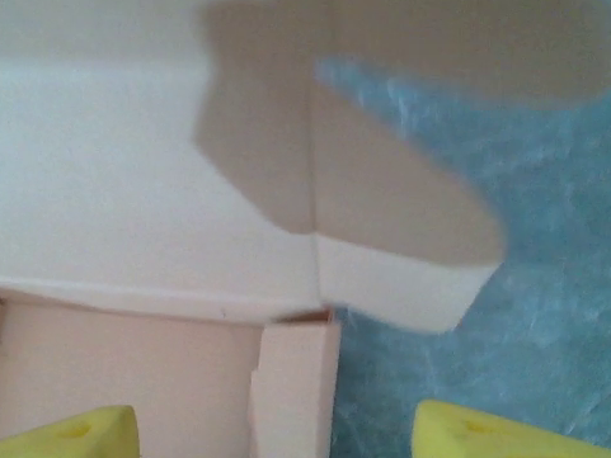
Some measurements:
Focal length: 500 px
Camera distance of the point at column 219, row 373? approximately 195 mm
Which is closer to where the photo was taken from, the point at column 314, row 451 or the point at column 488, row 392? the point at column 314, row 451
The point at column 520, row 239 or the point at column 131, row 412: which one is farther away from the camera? the point at column 520, row 239
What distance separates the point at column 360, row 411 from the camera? approximately 190 mm
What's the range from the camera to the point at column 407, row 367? approximately 194 mm
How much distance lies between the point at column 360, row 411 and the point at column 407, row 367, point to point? approximately 25 mm
